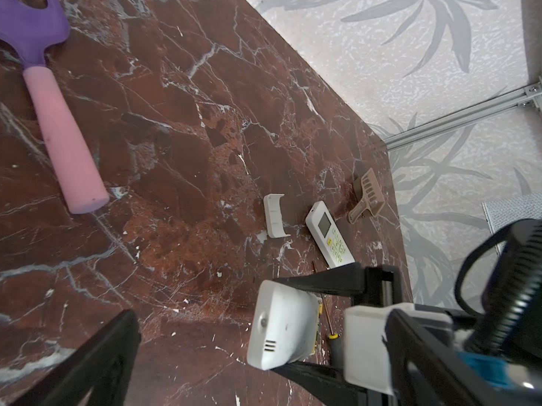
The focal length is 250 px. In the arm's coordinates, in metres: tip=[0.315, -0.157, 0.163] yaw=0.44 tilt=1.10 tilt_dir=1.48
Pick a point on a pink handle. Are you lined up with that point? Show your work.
Pink handle: at (74, 166)
Spot straight below the gripper: (119, 313)
Offset right in the image ≈ -0.056 m
Offset up in the image ≈ 0.090 m
Image right, in the arm's axes = (cos(yaw), sin(yaw)) = (cos(0.44), sin(0.44)) = (0.905, 0.426)
Image up, in the arm's axes = (-sin(yaw), cos(yaw)) = (-0.426, 0.905)
Move = offset right × image right + offset up × image up = -0.056 × (0.905, 0.426) + 0.090 × (-0.426, 0.905) = (-0.089, 0.058) m
Target = tip + move = (0.315, -0.157) + (-0.089, 0.058) = (0.226, -0.099) m
Length of the move = √((-0.089)² + 0.058²) = 0.106 m
Lined up (within 0.02 m)? 0.106 ≥ 0.02, so no
